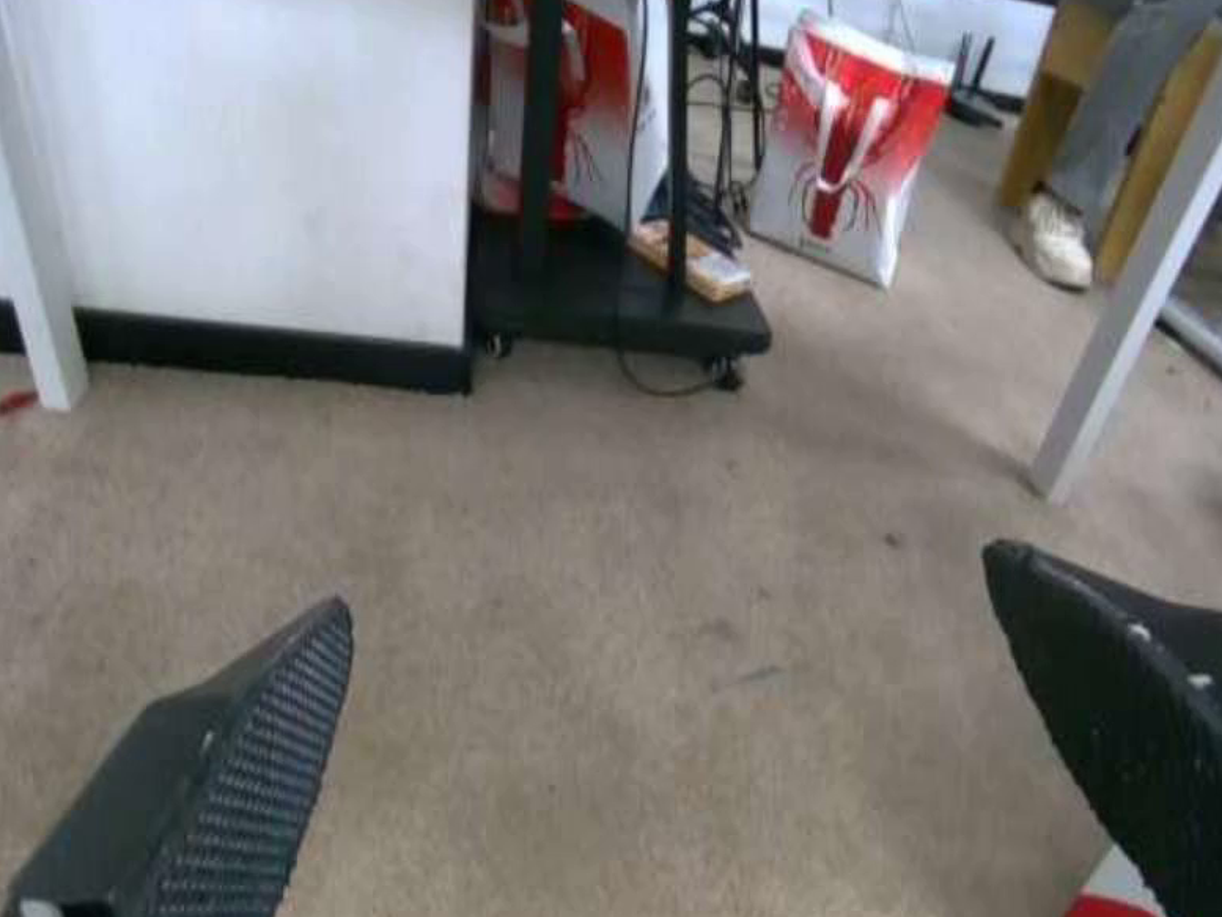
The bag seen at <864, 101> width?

about 26 cm

